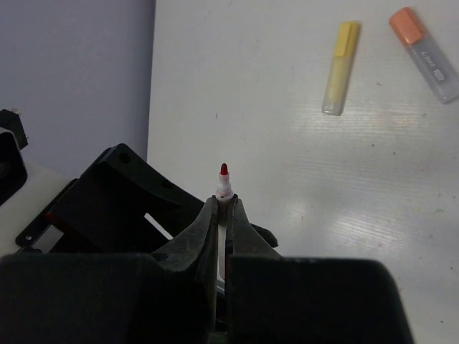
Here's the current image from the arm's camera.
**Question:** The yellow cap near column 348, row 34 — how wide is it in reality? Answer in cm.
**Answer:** Approx. 2.4 centimetres

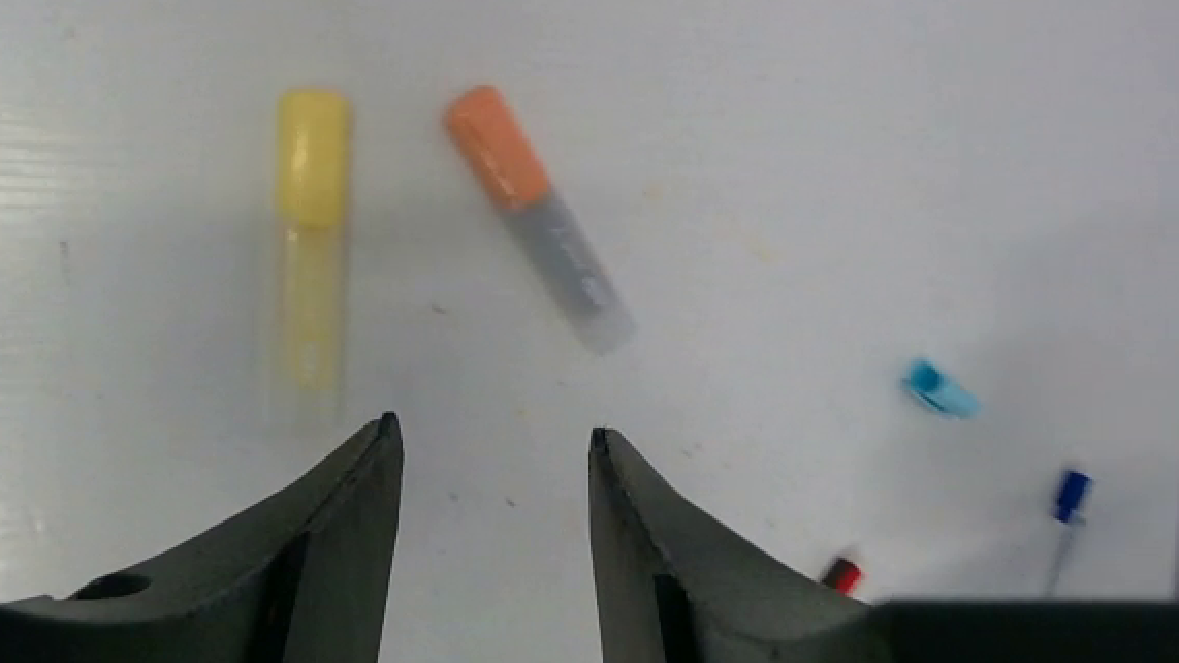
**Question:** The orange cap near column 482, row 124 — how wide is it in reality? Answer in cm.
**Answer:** Approx. 2.3 centimetres

